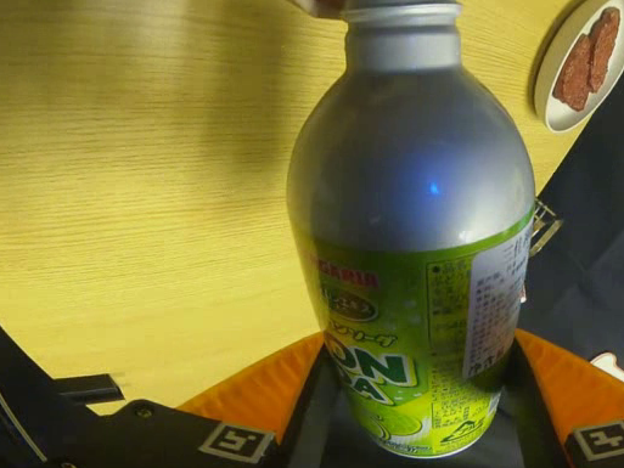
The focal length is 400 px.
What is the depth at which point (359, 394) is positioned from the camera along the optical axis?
0.124 metres

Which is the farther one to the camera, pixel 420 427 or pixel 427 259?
pixel 420 427

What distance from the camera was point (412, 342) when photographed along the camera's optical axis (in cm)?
9.5

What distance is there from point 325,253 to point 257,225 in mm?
237

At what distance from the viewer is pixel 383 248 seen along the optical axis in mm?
80

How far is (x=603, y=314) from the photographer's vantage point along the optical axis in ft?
2.053

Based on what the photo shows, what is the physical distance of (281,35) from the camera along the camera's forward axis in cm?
21.1

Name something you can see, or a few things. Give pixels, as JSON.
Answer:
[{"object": "round wooden table", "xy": [41, 127]}]

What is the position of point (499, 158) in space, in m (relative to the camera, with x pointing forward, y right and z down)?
(0.074, 0.038, -0.018)

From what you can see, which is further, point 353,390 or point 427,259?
point 353,390

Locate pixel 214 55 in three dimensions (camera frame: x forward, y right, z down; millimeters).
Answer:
(205, -63, -112)

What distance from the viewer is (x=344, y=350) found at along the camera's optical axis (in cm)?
11.2

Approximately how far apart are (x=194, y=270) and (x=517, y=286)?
0.281m

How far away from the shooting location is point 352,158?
7.7 cm

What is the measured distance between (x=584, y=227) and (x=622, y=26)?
46.0cm

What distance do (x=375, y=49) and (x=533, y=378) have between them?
11.3cm

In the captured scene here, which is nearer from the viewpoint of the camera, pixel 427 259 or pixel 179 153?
pixel 427 259

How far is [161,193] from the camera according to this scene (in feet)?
0.857
